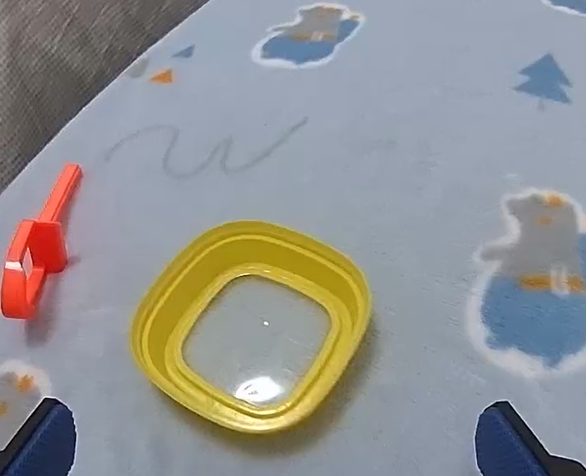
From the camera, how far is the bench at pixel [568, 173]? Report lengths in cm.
It's roughly 21 cm from the lens.

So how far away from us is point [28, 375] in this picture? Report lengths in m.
Roughly 0.17 m from the viewpoint.

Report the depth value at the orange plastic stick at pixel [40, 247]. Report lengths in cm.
19 cm.

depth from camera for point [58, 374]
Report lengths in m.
Estimated at 0.17 m.

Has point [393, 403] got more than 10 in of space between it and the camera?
nope

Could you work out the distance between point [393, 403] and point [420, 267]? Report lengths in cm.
About 6 cm apart.

